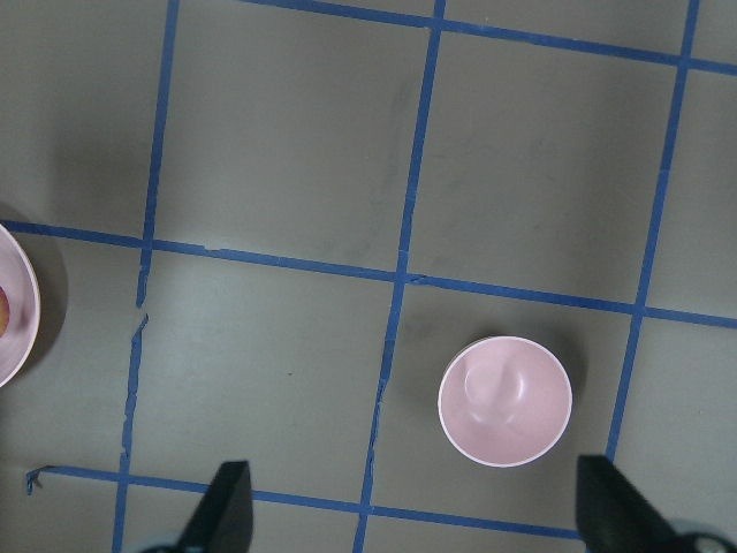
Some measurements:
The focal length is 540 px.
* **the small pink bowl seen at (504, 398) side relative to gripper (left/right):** Right
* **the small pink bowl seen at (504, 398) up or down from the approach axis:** Down
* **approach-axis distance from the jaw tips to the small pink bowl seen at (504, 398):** 0.36 m
